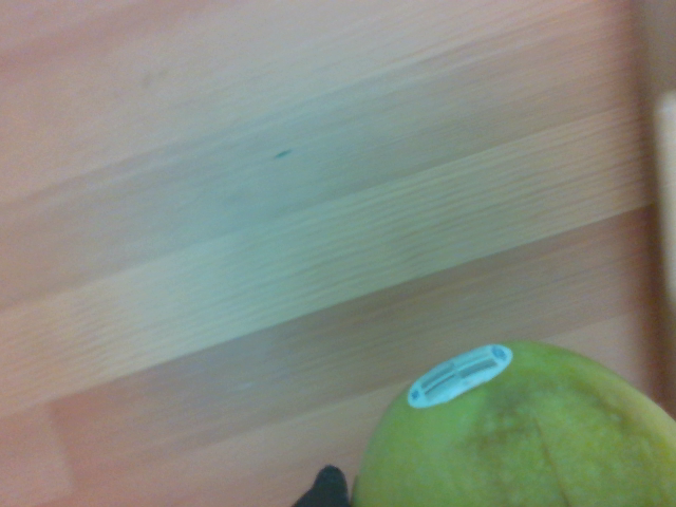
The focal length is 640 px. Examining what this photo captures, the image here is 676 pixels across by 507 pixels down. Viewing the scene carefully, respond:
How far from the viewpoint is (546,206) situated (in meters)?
0.270

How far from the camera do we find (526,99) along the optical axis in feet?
0.871

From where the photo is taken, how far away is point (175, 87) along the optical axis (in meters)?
0.265

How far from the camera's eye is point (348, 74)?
0.264 m

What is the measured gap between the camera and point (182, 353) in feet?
0.909

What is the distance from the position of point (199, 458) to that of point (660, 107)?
24.3 centimetres

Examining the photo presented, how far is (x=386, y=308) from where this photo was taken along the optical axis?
0.275 meters

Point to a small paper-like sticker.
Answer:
(459, 376)

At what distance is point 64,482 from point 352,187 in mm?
181

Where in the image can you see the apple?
(519, 444)

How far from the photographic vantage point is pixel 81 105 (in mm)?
266

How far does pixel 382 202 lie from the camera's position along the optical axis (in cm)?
27.0

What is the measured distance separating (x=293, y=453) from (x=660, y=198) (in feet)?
0.625

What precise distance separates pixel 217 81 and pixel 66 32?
0.209 feet

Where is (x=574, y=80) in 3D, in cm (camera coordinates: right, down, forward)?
(9.6, -6.8, 26.5)

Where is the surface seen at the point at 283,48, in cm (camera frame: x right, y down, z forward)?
(-2.3, -8.2, 26.3)
